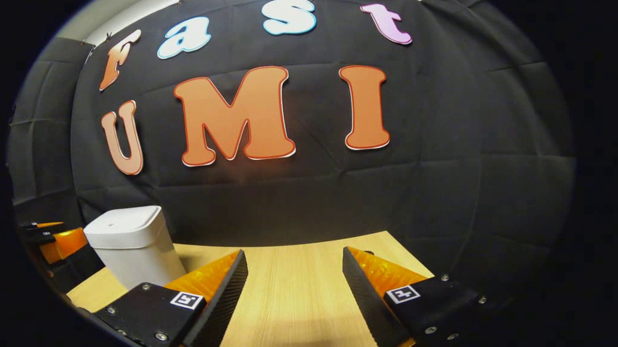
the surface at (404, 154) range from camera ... 75.8 cm
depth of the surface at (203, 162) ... 64.4 cm
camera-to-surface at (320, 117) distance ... 66.7 cm
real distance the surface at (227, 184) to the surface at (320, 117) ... 44.3 cm
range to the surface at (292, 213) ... 75.9 cm
